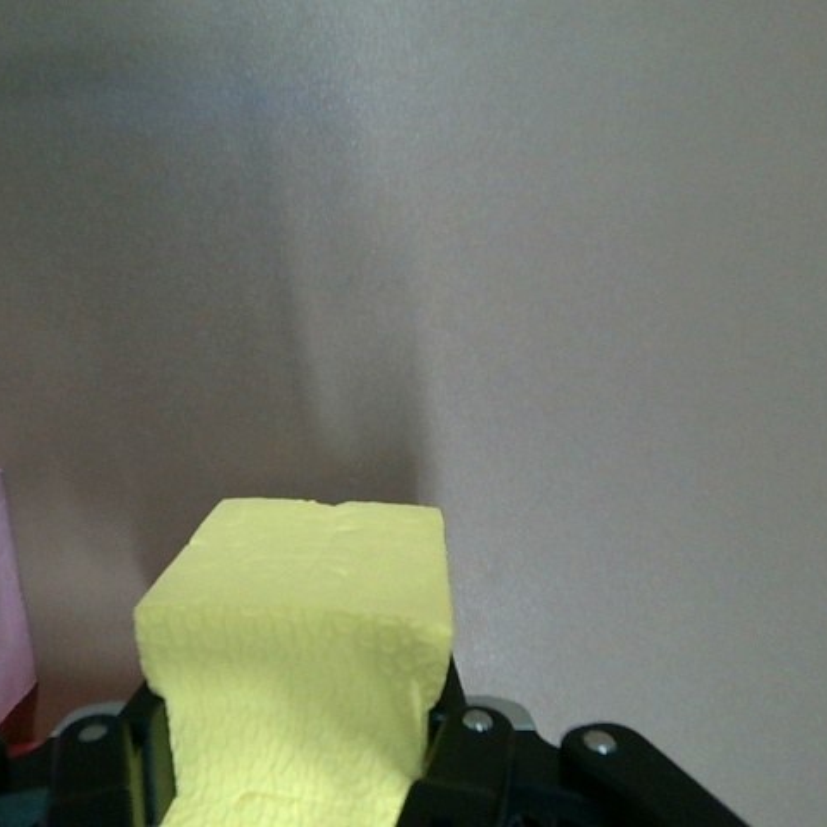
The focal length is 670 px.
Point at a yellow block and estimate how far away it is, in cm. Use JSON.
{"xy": [293, 636], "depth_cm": 11.8}
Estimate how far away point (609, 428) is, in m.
0.195
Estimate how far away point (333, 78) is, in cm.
18.2
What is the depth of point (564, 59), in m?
0.186
